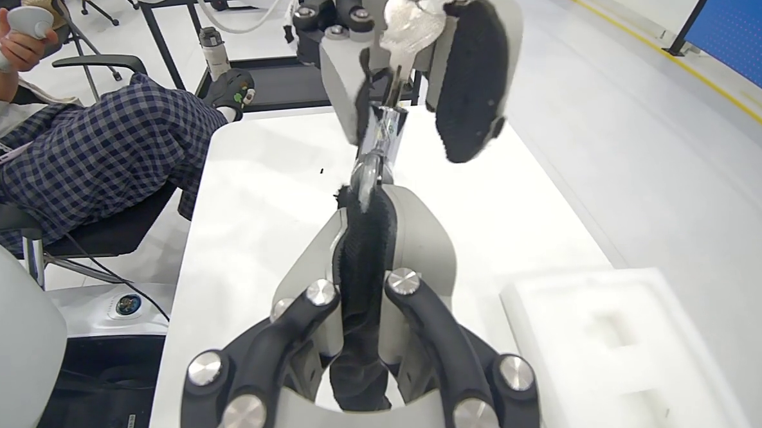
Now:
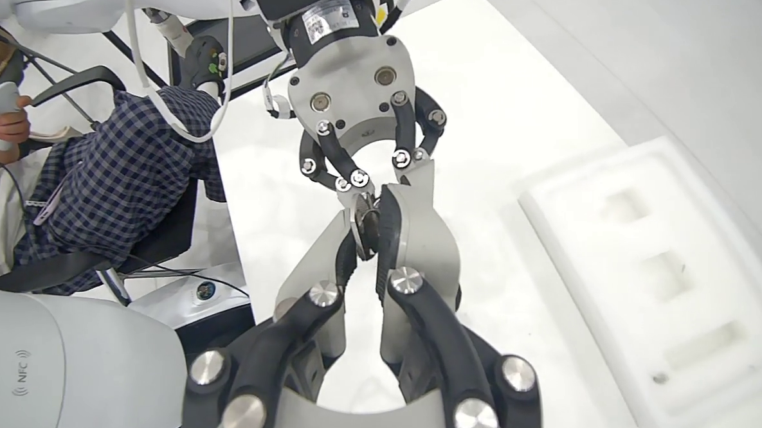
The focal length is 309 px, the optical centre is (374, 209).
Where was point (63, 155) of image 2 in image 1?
[55, 115]
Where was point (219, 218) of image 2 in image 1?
[181, 241]
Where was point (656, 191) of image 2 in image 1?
[643, 321]
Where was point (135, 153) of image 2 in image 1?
[125, 131]
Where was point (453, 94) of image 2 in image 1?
[455, 177]
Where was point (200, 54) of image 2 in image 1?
[231, 82]
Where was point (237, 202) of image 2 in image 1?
[206, 209]
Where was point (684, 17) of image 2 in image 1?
[668, 188]
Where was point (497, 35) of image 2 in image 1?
[506, 141]
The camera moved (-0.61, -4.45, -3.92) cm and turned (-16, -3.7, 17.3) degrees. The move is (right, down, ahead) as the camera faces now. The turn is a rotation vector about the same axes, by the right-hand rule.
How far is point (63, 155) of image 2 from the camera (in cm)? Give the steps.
Same point in image 1: (55, 115)
Lens distortion: too large to triangulate
Depth: about 66.8 cm
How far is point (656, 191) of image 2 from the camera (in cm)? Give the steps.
Same point in image 1: (643, 321)
Lens distortion: too large to triangulate
Depth: about 37.6 cm
